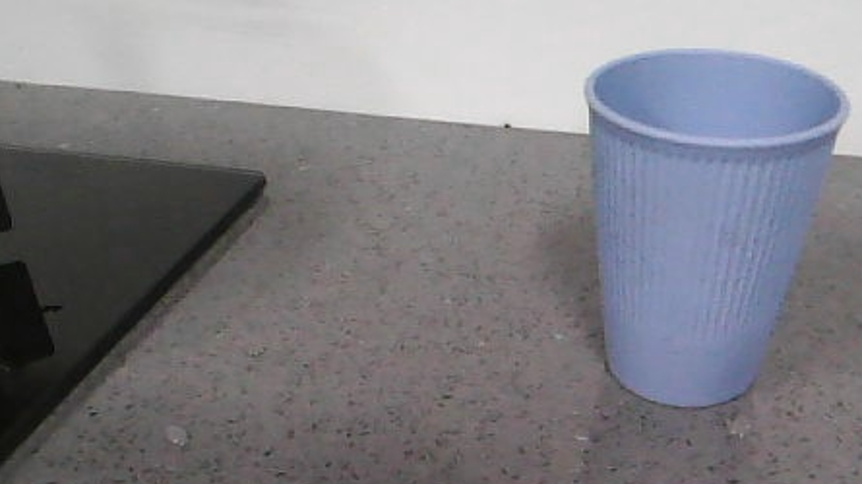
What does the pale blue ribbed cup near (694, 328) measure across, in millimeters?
It measures about 65 millimeters.
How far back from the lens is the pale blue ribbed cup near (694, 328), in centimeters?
The pale blue ribbed cup near (694, 328) sits about 30.8 centimeters away.
